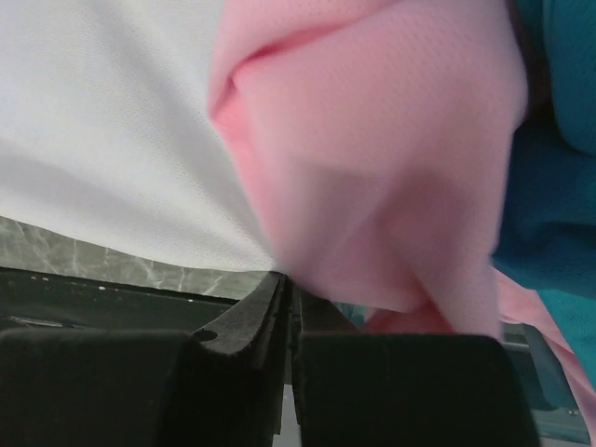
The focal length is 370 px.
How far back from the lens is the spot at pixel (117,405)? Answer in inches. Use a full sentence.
The camera sees the spot at pixel (117,405) at a depth of 1.2 inches.
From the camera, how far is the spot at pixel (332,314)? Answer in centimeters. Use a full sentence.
Looking through the camera, the spot at pixel (332,314) is about 8.9 centimeters away.
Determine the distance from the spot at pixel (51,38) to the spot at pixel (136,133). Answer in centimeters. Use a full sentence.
The spot at pixel (136,133) lies at a distance from the spot at pixel (51,38) of about 4.6 centimeters.
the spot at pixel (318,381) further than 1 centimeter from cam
Yes
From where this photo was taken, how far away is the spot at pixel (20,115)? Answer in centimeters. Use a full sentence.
In camera coordinates, the spot at pixel (20,115) has a depth of 16.5 centimeters.
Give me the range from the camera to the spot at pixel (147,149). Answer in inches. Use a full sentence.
The spot at pixel (147,149) is at a depth of 6.5 inches.
